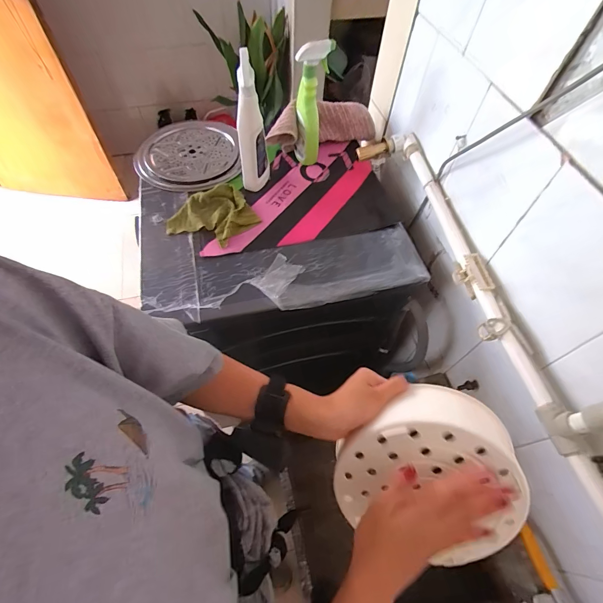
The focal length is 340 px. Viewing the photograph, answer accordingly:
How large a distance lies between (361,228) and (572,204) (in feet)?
1.20

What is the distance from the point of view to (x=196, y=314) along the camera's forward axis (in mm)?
602

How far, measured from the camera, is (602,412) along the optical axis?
41.5 centimetres

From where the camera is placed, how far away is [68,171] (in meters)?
1.59

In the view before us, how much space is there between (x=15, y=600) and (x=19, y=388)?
4.01 inches

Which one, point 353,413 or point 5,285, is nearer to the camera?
point 5,285

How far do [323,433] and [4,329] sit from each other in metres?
0.31

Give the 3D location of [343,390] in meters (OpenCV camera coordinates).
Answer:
(0.050, 0.105, 0.398)

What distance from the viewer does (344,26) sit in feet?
4.70

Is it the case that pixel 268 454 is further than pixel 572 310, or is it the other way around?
pixel 572 310

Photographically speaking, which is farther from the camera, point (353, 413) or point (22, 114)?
point (22, 114)

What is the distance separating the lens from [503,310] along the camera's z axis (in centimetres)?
57.1

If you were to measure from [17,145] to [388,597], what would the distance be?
80.06 inches

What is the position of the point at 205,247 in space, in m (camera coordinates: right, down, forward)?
(-0.195, -0.110, 0.681)

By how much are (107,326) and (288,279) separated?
409mm

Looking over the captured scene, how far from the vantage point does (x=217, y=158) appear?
2.656 ft

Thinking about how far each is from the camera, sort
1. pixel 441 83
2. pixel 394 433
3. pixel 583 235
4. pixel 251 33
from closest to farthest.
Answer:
1. pixel 394 433
2. pixel 583 235
3. pixel 441 83
4. pixel 251 33

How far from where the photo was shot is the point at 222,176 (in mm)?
790

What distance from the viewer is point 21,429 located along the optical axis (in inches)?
7.32

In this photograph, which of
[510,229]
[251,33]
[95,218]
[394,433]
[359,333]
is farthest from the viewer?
[95,218]

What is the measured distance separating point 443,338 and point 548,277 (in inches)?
12.79

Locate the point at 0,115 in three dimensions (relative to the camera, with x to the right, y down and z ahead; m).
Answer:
(-1.227, -0.758, 1.375)

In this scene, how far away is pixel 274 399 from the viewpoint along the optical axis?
15.29 inches
